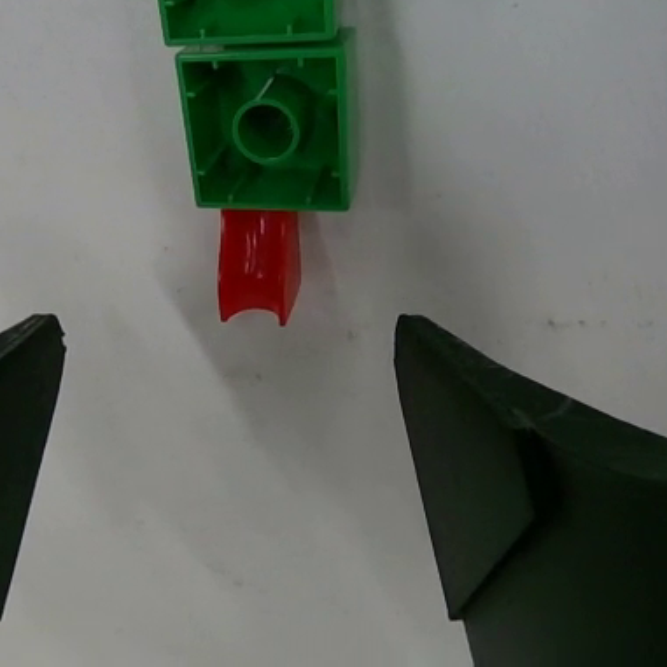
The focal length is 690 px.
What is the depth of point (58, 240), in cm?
18.4
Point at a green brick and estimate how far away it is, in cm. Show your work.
Position in the image: (266, 111)
Opposite edges: (188, 140), (353, 119)
Size in the image = √((353 − 188)² + (140 − 119)²) = 166 px
Real size ≈ 3.3 cm
Depth = focal length × real size ÷ size in the image = 690 × 3.3 ÷ 166 = 13.7 cm
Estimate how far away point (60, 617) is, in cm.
28.1
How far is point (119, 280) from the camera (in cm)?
18.5
